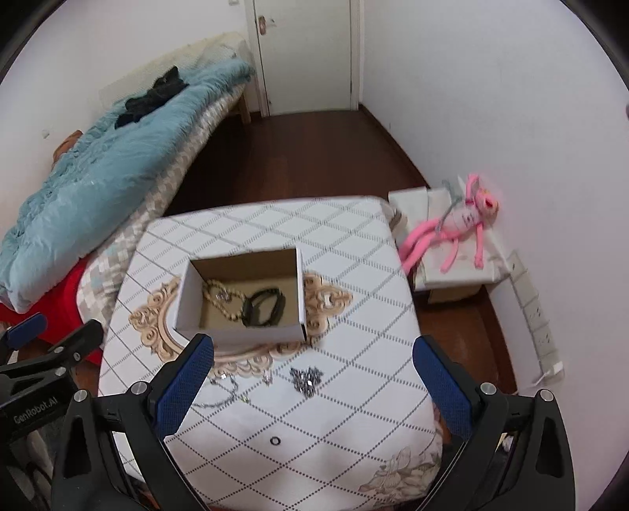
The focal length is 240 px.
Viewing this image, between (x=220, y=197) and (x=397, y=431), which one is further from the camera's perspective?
(x=220, y=197)

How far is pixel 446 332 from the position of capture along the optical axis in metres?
0.76

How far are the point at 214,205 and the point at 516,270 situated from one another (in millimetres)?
1398

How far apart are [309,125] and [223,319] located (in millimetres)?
1910

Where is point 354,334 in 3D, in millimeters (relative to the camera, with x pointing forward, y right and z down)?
(342, 61, 97)

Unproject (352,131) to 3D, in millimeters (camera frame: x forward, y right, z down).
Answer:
(1686, 319, -1080)

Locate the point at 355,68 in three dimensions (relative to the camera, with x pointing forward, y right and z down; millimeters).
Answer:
(1603, 385, -1775)

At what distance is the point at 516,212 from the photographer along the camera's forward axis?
1.769 ft

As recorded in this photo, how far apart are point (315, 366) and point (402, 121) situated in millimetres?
1487

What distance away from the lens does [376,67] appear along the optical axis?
132.1 centimetres

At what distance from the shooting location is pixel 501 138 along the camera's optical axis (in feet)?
1.69

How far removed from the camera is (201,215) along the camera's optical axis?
0.51m

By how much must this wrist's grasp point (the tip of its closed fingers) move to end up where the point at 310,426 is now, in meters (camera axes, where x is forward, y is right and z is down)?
(0.140, -0.004, 0.171)

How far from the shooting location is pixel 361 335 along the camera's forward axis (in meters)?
0.34

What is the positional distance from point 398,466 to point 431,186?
1197 millimetres

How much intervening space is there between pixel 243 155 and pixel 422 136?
46.09 inches

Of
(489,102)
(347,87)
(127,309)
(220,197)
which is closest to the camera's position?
(127,309)

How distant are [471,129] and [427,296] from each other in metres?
0.67

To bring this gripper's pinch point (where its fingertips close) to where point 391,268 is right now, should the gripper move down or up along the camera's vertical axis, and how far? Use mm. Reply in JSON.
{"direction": "up", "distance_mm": 35}

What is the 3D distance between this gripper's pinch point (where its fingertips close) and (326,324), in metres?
0.23

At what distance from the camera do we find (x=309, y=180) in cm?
130.1

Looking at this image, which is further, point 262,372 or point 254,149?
point 254,149

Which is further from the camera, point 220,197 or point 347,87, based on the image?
point 347,87

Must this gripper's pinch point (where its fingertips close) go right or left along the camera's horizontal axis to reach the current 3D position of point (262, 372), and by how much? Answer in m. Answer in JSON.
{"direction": "left", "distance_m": 0.071}

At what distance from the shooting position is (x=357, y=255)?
1.390ft

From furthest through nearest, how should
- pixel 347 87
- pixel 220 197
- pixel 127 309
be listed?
1. pixel 347 87
2. pixel 220 197
3. pixel 127 309

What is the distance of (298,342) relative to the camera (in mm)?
339
